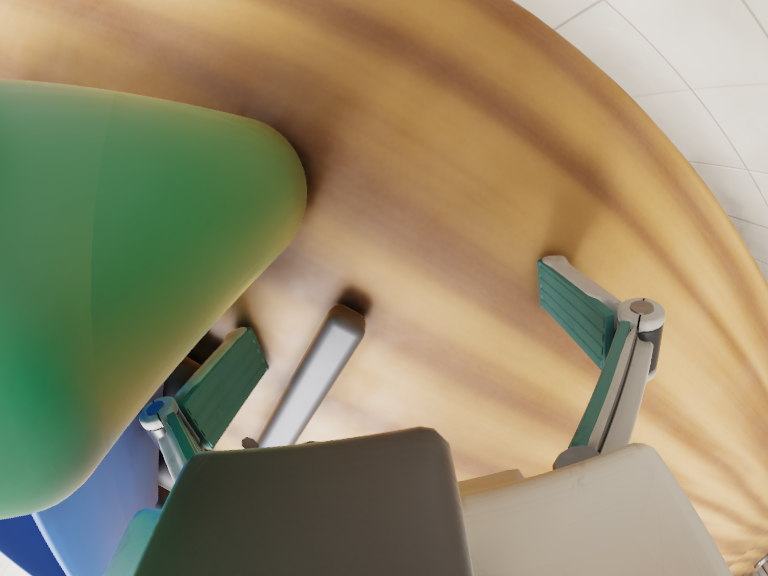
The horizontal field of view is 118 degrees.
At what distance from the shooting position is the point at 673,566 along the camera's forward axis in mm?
26

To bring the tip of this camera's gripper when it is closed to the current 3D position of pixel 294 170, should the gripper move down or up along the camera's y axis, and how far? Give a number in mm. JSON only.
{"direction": "up", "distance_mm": 55}

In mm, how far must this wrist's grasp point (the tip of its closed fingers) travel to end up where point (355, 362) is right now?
30

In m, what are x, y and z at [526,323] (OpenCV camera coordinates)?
(0.069, 0.017, 0.172)

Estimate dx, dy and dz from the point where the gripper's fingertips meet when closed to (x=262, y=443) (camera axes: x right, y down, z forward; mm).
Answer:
(-67, 68, 4)

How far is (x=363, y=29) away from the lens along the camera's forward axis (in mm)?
127

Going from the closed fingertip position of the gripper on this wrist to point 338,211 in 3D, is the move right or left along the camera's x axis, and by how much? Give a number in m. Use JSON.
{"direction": "left", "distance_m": 0.022}

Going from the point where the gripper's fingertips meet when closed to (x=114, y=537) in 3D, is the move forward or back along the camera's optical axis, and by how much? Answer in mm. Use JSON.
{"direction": "back", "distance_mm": 67}

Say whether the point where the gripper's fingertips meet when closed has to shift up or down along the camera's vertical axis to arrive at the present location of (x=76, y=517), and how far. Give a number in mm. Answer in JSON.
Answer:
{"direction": "down", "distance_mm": 60}

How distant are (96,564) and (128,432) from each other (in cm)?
6.4

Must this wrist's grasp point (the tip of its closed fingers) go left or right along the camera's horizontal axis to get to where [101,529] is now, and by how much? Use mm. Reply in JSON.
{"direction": "left", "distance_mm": 111}

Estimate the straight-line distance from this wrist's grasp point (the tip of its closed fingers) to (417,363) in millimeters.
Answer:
28

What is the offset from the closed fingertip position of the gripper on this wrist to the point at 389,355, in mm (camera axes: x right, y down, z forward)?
(0, 20, 5)

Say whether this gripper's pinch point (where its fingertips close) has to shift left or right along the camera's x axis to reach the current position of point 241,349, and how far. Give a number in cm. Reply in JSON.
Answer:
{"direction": "left", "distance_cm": 6.7}

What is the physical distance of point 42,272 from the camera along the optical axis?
0.024 metres

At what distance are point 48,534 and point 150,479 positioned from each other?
0.318ft

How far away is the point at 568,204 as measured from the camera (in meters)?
0.152

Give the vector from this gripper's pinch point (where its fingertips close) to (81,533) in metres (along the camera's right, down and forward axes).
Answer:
(-0.105, 0.070, -0.096)

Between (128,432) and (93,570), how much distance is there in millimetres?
66

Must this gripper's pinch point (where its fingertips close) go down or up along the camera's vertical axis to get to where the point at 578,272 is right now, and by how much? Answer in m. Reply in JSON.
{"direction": "up", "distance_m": 0.019}
